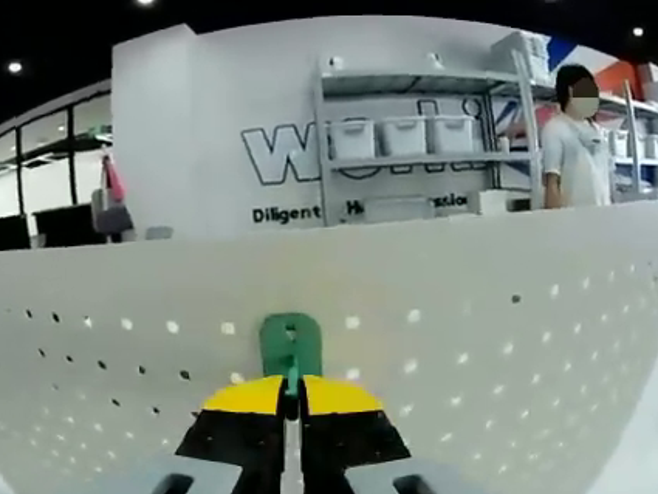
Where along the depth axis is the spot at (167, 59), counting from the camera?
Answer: 2.042m
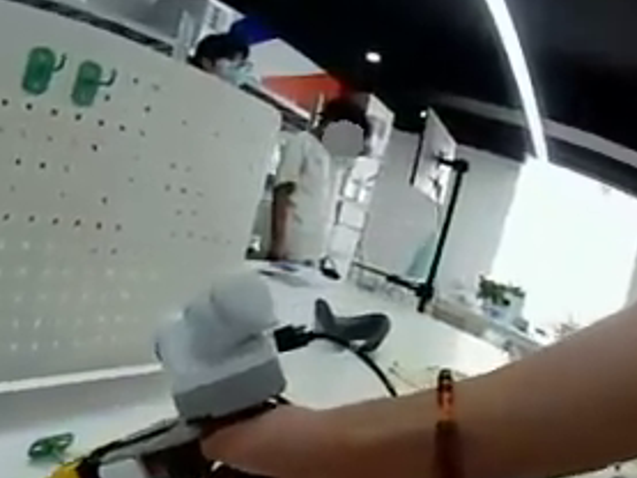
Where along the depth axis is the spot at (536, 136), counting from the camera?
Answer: 4.700m
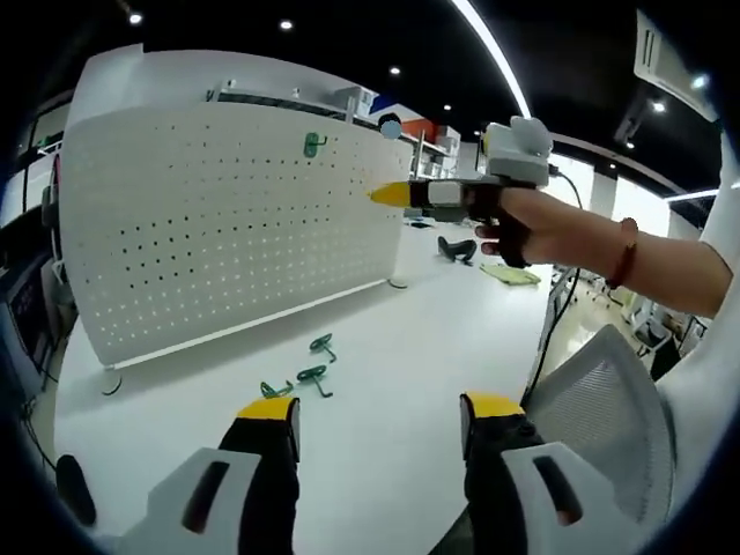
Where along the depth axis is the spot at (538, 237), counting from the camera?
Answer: 0.185m
